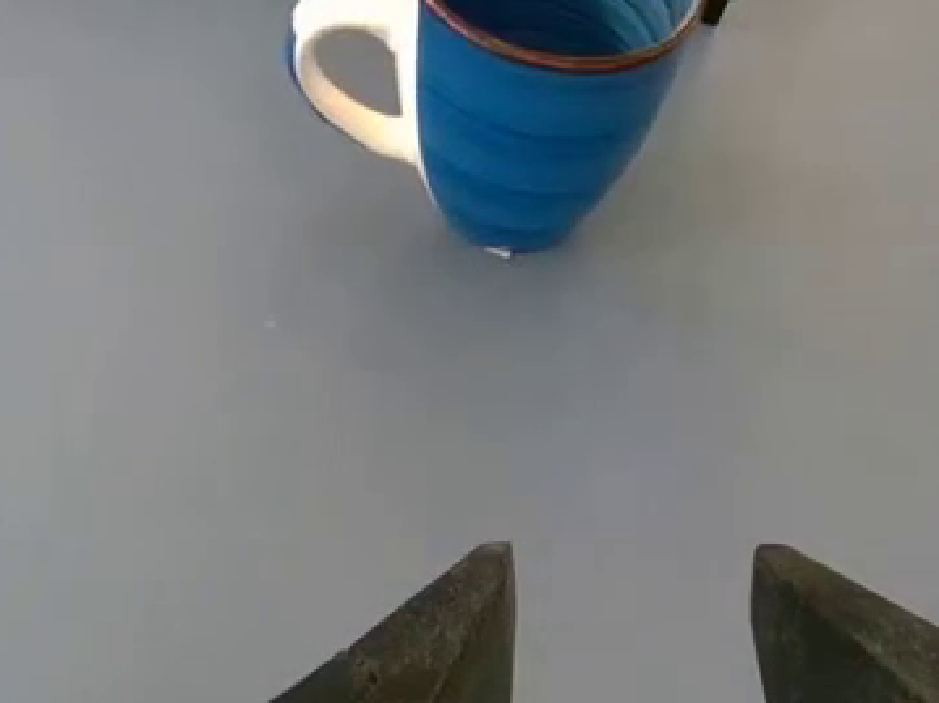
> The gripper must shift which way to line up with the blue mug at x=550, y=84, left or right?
Left
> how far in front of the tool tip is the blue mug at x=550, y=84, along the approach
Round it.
Approximately 14cm
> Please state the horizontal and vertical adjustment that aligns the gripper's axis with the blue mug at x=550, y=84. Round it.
1cm left / 7cm up
